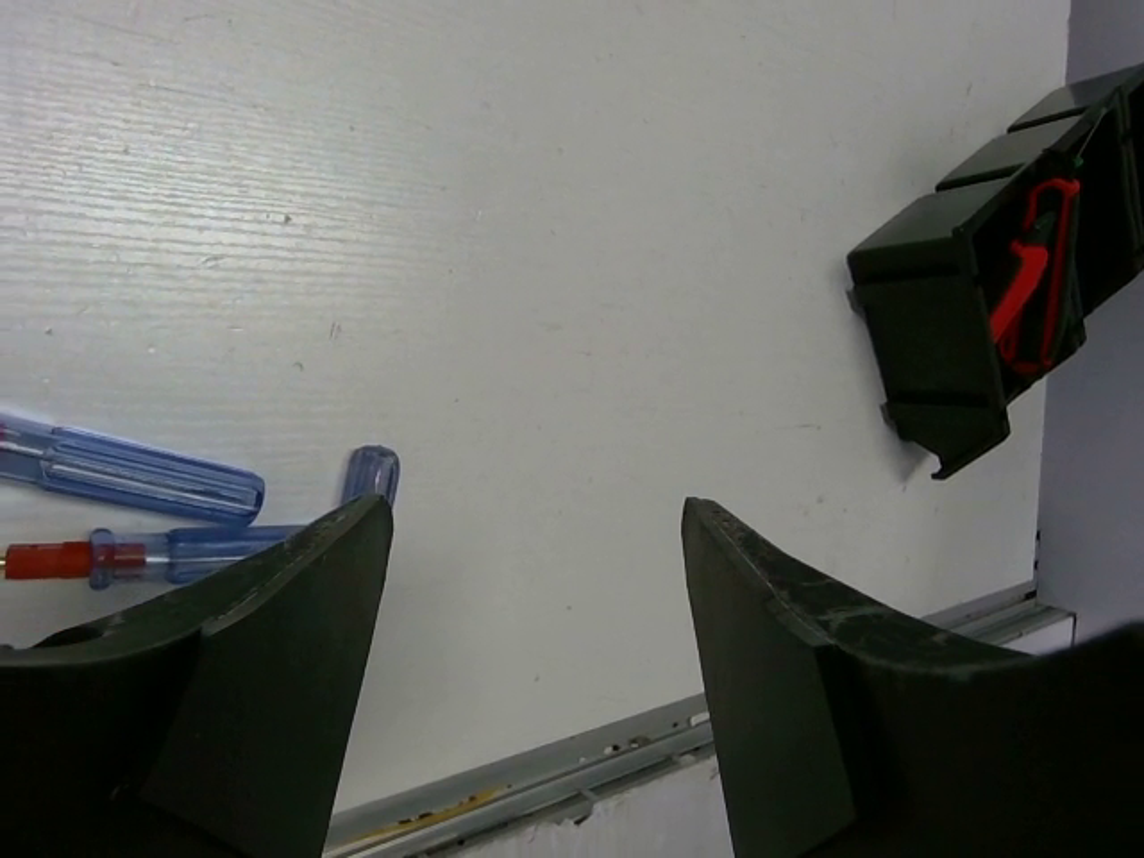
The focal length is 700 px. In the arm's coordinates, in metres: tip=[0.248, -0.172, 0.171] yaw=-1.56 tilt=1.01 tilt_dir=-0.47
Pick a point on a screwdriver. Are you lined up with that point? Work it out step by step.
Screwdriver: pixel (61, 460)
Where the gripper would land if it went straight down: (311, 464)
Offset right in the picture ≈ -0.082 m
Offset up in the picture ≈ 0.006 m
Picture right, in the arm's axes = (cos(yaw), sin(yaw)) = (cos(-1.56), sin(-1.56)) = (0.011, -1.000)
Picture up, in the arm's axes = (-sin(yaw), cos(yaw)) = (1.000, 0.011)
Move = offset right × picture right + offset up × picture up = -0.082 × (0.011, -1.000) + 0.006 × (1.000, 0.011) = (0.005, 0.082) m
Target = tip + move = (0.248, -0.172) + (0.005, 0.082) = (0.253, -0.090) m
Length of the move = √(0.005² + 0.082²) = 0.082 m
Lined up (within 0.02 m)? 0.082 ≥ 0.02, so no
